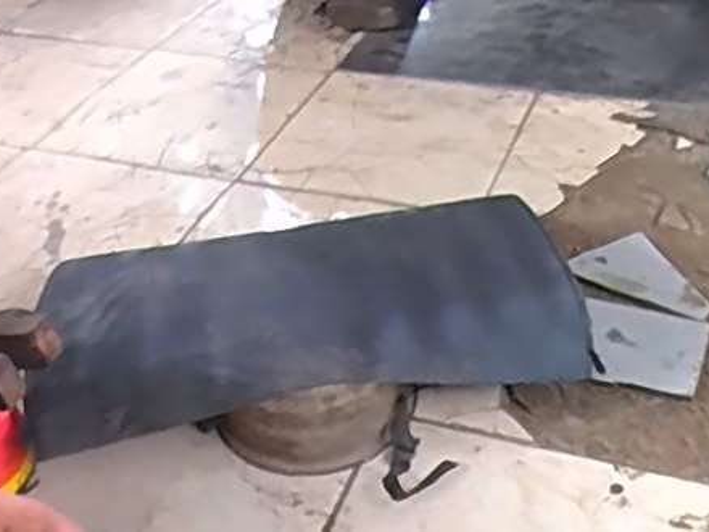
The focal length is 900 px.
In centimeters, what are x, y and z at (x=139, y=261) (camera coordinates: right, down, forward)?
(-25.7, -0.5, 108.9)

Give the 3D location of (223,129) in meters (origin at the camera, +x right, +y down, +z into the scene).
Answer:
(-0.217, -0.225, 1.503)

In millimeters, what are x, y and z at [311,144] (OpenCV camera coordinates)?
(-69, -198, 1472)

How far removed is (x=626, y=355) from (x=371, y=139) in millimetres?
597

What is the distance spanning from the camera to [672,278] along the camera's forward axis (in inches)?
44.88

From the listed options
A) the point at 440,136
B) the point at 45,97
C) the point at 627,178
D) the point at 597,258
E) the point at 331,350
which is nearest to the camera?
the point at 331,350

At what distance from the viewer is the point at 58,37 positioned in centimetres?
182.0

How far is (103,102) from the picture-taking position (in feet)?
5.220

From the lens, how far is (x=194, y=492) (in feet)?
3.162

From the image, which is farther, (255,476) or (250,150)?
(250,150)

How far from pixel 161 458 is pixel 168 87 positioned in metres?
0.823

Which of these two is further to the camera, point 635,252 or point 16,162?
point 16,162

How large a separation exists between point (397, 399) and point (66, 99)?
965 mm

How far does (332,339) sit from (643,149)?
67.7cm

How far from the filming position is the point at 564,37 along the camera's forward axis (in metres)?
1.662

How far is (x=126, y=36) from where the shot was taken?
1.806 m

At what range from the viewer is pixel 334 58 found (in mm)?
1673

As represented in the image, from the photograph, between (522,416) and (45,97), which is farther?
(45,97)

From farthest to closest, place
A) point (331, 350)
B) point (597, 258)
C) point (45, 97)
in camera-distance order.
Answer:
point (45, 97), point (597, 258), point (331, 350)

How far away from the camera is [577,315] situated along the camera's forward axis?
39.22 inches

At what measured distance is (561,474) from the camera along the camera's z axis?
36.57 inches

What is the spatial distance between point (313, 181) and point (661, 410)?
651 millimetres
